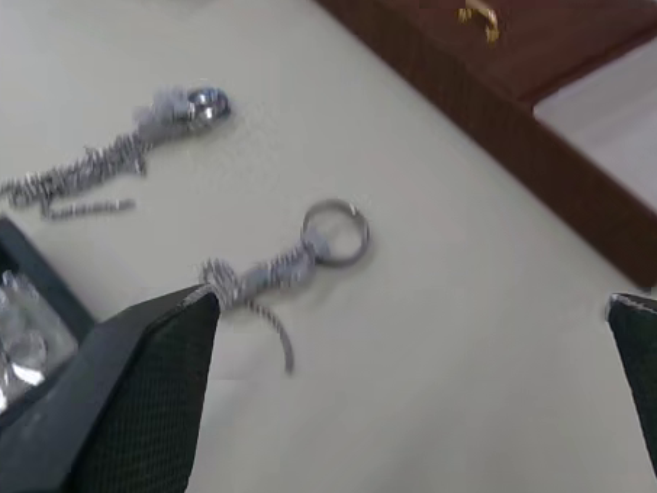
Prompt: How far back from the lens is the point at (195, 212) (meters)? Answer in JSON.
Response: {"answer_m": 0.200}

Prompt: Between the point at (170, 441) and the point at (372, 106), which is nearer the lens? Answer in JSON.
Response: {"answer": "point at (170, 441)"}

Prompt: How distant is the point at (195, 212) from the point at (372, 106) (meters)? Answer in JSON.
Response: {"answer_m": 0.080}

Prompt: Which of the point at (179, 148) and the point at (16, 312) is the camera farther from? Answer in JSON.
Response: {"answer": "point at (179, 148)"}

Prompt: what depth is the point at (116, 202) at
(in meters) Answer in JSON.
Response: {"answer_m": 0.207}

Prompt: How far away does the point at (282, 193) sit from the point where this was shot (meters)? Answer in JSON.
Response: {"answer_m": 0.200}

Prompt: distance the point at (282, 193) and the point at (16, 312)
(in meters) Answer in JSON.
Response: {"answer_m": 0.092}

